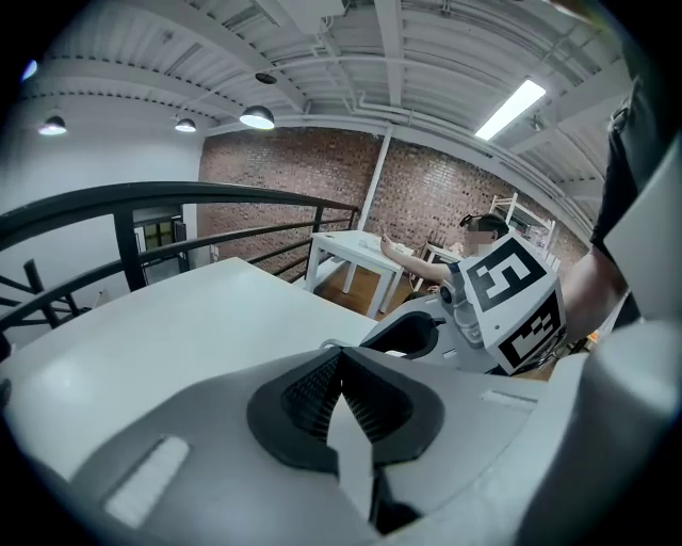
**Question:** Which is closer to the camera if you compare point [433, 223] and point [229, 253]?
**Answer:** Point [433, 223].

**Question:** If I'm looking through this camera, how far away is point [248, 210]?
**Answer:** 12.6ft.

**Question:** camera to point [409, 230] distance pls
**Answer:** 9.4ft.

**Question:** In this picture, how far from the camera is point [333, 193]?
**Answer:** 10.2ft.

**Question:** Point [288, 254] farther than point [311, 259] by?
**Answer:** 8.6ft.

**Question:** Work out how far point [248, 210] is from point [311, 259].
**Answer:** 12.7ft.

